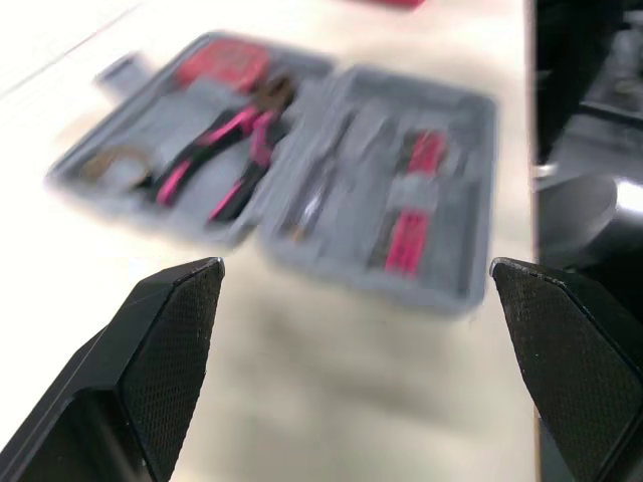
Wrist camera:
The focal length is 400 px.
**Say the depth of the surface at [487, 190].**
9.8 inches

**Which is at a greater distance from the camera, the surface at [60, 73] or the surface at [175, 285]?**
the surface at [60, 73]

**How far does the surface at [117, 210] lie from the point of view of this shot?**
8.6 inches

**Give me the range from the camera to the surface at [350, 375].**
7.1 inches

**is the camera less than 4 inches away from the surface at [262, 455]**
nope

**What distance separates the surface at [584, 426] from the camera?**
2.7 inches

